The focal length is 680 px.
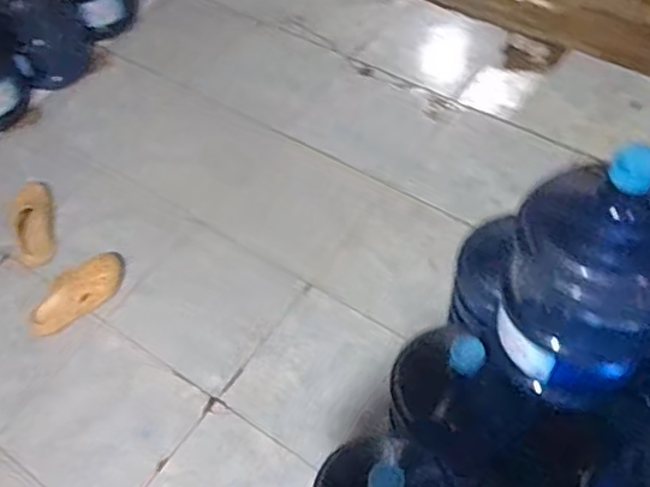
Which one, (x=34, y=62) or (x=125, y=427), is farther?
(x=34, y=62)

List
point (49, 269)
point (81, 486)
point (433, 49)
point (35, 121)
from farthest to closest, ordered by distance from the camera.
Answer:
point (433, 49)
point (35, 121)
point (49, 269)
point (81, 486)

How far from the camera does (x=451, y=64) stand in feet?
7.921

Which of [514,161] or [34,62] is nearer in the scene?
[514,161]

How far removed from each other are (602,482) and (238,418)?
2.620ft

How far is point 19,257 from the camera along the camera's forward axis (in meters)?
1.868

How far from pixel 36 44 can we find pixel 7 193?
1.884ft

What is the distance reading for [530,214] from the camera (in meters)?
1.100

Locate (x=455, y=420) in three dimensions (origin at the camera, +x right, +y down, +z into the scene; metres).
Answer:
(0.244, 0.332, 1.265)

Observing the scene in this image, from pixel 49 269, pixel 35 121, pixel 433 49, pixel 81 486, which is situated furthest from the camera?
pixel 433 49

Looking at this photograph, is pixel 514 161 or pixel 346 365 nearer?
pixel 346 365

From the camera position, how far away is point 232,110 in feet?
6.985

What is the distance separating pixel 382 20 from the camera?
2.435 metres

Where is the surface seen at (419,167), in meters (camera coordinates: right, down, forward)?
(0.287, -0.230, 2.097)

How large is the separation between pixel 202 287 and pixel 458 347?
0.955 metres

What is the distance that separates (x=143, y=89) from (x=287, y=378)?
1055mm

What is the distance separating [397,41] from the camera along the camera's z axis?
2434 mm

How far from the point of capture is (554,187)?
1.058 meters

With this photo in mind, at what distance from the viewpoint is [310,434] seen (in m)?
1.629

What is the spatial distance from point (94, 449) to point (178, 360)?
37.4cm

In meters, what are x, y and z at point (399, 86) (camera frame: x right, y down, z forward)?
(0.232, -0.488, 2.171)

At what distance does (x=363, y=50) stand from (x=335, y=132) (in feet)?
1.339

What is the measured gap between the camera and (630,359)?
1088mm
